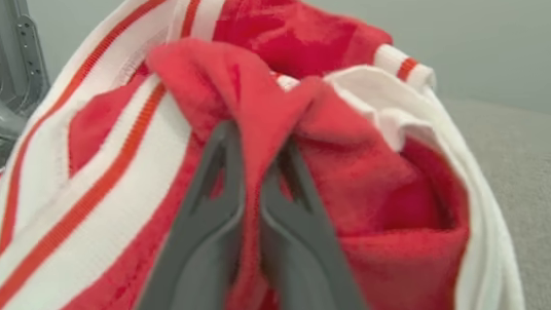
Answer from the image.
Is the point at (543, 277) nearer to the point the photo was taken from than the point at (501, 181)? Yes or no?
yes
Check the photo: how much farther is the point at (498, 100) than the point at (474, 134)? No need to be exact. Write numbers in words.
thirty-four centimetres
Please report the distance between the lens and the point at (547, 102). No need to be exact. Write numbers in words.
seventy-one centimetres
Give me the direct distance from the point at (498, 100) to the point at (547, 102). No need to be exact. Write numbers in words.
six centimetres
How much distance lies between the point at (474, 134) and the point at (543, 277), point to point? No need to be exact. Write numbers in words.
thirteen centimetres
